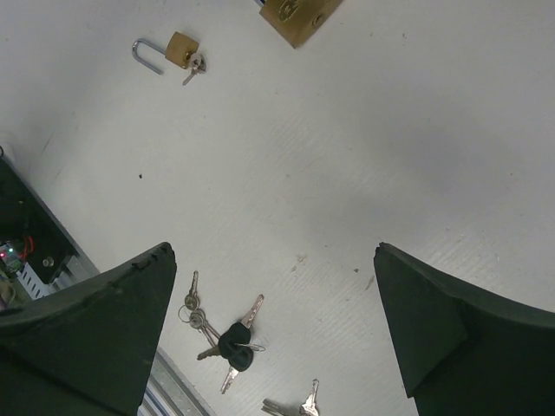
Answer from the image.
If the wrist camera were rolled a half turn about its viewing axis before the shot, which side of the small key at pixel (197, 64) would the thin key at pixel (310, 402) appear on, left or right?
left
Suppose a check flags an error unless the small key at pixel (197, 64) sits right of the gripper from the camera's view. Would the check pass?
no
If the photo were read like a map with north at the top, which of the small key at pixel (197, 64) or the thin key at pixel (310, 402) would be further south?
the thin key
